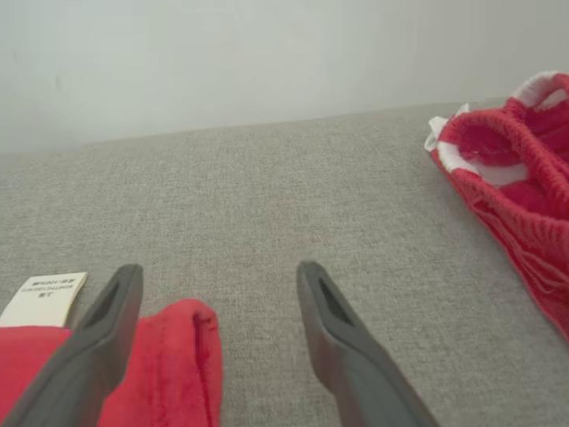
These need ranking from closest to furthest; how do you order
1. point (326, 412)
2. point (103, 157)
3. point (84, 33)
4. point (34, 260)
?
1. point (326, 412)
2. point (34, 260)
3. point (103, 157)
4. point (84, 33)

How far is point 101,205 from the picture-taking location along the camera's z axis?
0.592ft

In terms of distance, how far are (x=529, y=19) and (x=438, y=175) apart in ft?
1.091

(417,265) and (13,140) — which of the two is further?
(13,140)

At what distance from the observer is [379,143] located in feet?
0.743

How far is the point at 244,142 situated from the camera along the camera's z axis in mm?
231

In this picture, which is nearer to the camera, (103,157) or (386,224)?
(386,224)

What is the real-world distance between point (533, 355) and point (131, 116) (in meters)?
0.432

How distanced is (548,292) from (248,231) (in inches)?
4.37

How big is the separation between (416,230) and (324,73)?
31.2 cm

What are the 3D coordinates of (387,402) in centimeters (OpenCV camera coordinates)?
(1.8, 3.3, 6.8)

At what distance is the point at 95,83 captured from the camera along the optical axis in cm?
41.4

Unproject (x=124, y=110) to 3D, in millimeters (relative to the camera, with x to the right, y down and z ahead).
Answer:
(-180, -117, 435)

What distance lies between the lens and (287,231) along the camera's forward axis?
0.551 ft

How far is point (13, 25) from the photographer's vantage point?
0.373m

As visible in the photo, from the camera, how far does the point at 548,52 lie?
0.454 meters

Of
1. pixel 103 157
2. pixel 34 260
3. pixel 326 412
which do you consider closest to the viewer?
pixel 326 412

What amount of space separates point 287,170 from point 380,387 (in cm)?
14.5

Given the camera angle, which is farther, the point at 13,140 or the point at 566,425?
the point at 13,140

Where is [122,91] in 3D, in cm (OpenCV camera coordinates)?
(-17.6, -13.3, 42.4)

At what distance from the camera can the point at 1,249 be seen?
0.508 feet

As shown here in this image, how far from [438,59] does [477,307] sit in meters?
0.372

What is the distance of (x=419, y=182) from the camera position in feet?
0.642
